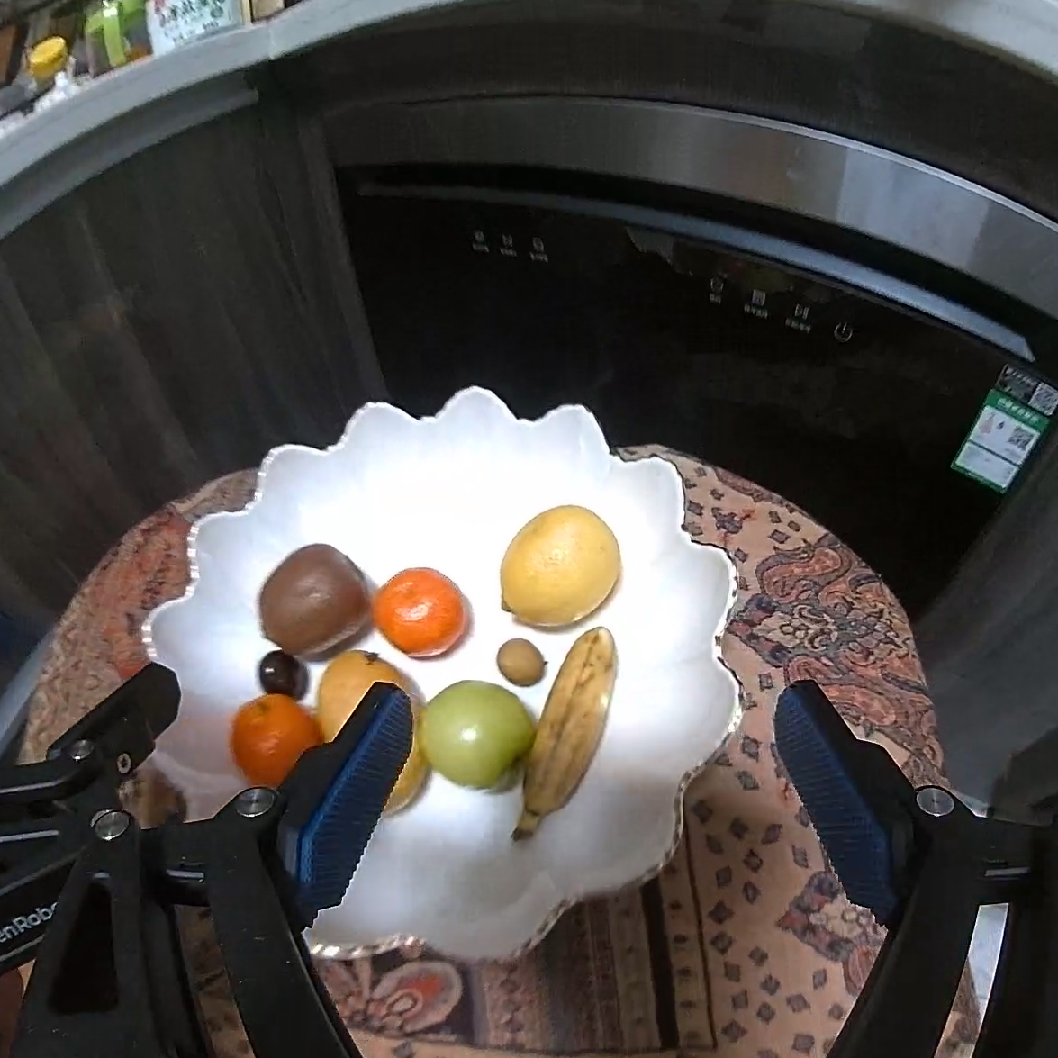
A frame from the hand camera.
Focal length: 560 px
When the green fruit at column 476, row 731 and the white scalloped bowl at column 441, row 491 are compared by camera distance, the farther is the white scalloped bowl.
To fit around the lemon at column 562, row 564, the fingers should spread 61 millimetres.
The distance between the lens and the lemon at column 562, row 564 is 254 millimetres.
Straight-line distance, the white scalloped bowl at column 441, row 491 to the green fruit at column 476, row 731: 153 millimetres.
